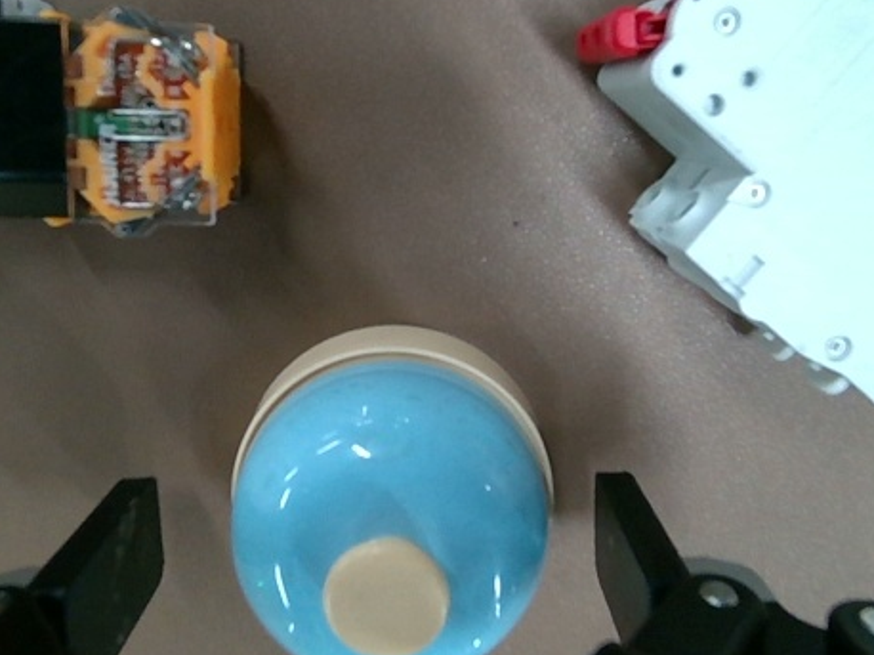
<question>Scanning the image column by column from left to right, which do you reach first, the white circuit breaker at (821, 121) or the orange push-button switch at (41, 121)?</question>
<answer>the orange push-button switch</answer>
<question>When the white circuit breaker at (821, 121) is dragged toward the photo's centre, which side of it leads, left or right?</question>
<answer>left</answer>
